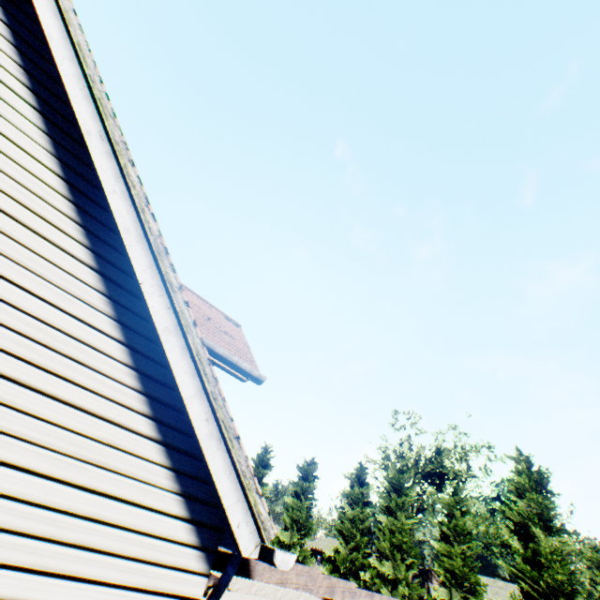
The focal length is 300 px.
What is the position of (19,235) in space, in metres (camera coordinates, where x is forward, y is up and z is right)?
(2.60, 0.56, -2.43)

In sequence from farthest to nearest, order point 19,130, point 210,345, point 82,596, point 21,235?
point 210,345 → point 19,130 → point 21,235 → point 82,596

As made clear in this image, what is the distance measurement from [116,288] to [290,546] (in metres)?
37.7

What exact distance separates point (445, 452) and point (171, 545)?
4200 cm

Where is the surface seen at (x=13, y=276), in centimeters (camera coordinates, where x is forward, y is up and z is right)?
(249, 20, -238)

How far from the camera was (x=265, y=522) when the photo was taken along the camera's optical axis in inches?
109

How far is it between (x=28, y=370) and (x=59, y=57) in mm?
2990

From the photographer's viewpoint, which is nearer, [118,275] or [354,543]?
[118,275]

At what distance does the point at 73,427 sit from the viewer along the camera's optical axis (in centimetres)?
245

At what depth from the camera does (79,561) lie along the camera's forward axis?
223cm

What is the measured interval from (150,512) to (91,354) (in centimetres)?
147

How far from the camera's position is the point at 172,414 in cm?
299

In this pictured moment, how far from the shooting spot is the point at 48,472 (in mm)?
2262

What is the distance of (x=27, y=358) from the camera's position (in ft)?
7.83

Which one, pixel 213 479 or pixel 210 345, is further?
pixel 210 345

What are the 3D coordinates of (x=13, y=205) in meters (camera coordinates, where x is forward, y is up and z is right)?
(2.64, 0.83, -2.52)

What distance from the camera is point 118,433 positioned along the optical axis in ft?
8.66

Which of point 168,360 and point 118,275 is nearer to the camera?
point 168,360

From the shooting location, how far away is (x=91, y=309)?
2.80 metres

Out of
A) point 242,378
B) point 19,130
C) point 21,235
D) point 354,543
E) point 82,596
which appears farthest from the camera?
point 354,543

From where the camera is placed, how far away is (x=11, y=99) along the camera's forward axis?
2898mm

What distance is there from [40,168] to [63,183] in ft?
0.66

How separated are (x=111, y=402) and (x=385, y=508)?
3245 cm
